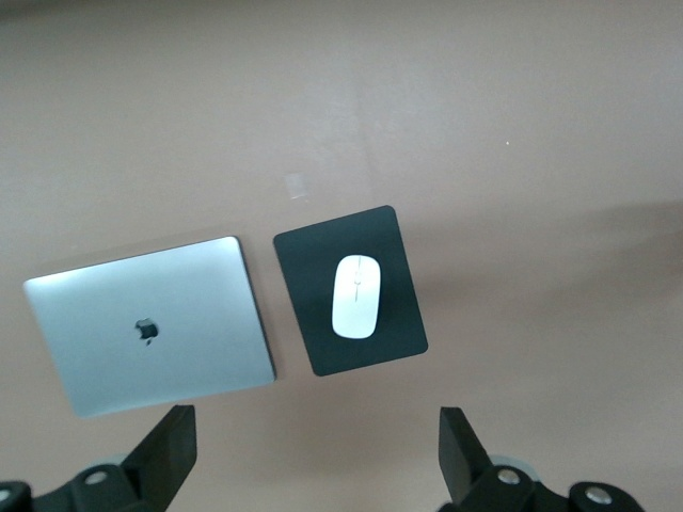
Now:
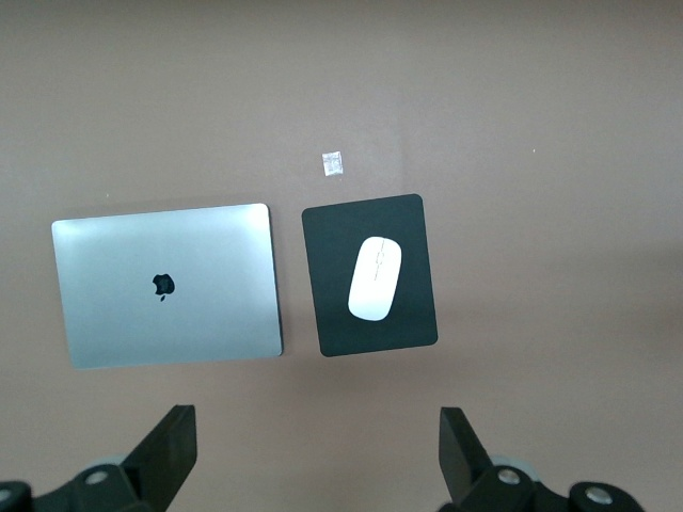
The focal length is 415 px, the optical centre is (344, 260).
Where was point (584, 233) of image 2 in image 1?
[568, 222]
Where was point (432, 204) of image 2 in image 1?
[406, 213]
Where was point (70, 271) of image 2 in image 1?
[53, 327]
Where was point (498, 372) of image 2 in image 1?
[493, 371]
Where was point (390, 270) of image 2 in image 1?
[370, 288]
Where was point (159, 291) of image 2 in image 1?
[144, 336]
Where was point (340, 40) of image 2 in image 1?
[284, 50]
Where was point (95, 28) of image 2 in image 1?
[21, 72]
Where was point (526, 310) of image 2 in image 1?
[515, 308]
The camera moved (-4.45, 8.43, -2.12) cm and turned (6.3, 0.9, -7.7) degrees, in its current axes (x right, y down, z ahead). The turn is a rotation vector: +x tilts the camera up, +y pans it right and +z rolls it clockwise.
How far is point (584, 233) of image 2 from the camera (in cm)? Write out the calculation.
Match in image 1: (568, 222)
Lens distortion: small
With the camera's turn undone = (568, 222) rotated by (-6.3, -0.9, 7.7) degrees = (560, 297)
Shift in y = 297 - 233 = 64 px
Pixels from centre = 297 - 260 = 37 px
Depth = (focal length * move down - pixels from centre * move ahead) / shift = (415 * 8.43 - 37 * (-2.12)) / 64 = (3498.45 - (-78.44)) / 64 = 3576.89 / 64 = 55.9 cm
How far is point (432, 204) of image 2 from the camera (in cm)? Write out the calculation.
Match in image 1: (406, 213)
Lens distortion: small
With the camera's turn undone = (406, 213) rotated by (-6.3, -0.9, 7.7) degrees = (402, 267)
Shift in y = 267 - 204 = 63 px
Pixels from centre = 267 - 260 = 7 px
Depth = (focal length * move down - pixels from centre * move ahead) / shift = (415 * 8.43 - 7 * (-2.12)) / 63 = (3498.45 - (-14.84)) / 63 = 3513.29 / 63 = 55.8 cm
